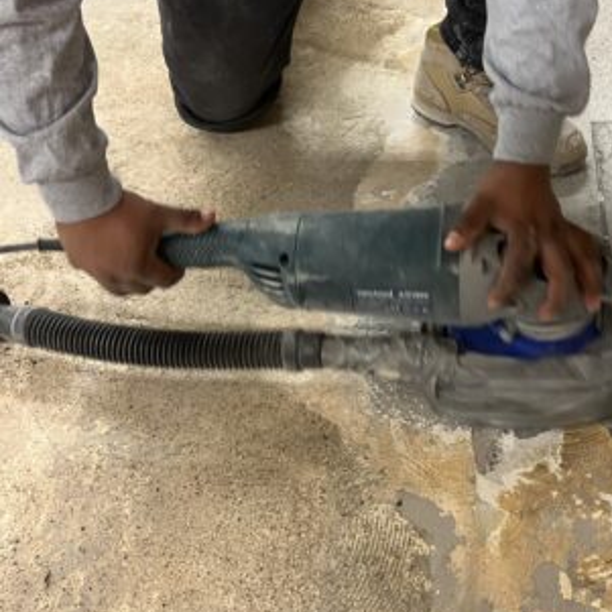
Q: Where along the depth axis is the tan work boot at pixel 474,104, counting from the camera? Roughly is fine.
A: About 1.8 meters
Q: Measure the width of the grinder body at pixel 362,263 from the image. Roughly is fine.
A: About 0.1 meters
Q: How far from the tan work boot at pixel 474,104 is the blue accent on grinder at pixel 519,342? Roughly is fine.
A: About 0.5 meters
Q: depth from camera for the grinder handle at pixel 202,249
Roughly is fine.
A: About 1.4 meters
